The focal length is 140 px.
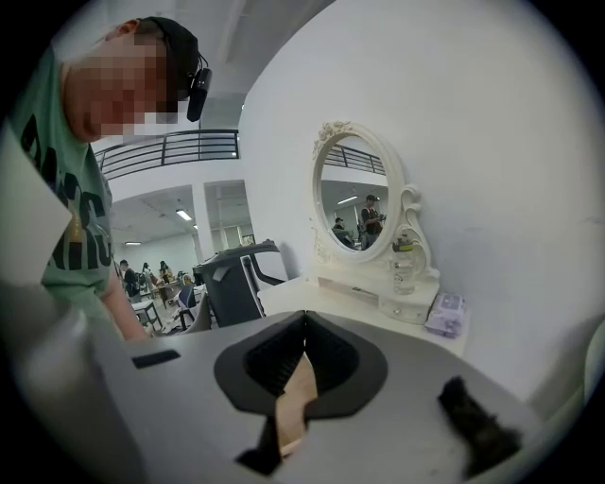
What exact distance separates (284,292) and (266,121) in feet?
5.663

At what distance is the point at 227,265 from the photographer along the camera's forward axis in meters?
0.967

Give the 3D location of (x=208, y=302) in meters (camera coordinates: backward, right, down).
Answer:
(-0.953, -0.764, 0.484)

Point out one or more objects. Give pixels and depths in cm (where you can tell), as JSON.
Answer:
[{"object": "purple pack", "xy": [447, 315]}, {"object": "oval mirror", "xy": [355, 195]}, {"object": "bottle", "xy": [404, 265], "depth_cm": 37.0}]

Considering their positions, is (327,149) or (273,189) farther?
(273,189)

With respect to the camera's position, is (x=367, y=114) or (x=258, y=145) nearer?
(x=367, y=114)

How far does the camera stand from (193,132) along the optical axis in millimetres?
2155

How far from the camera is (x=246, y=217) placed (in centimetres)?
479.3

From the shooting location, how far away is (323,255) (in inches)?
34.70

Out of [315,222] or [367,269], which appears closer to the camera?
[367,269]

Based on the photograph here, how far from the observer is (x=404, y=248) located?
1.189ft

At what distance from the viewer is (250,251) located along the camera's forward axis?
107.3 centimetres

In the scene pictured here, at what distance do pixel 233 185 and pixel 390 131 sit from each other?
10.107 feet

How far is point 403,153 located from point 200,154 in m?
3.435

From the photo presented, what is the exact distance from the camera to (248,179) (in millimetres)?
2295

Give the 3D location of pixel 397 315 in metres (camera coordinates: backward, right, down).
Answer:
(-0.381, 0.294, 0.235)

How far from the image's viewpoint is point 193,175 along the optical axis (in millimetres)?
2091

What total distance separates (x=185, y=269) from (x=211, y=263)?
18.007 ft
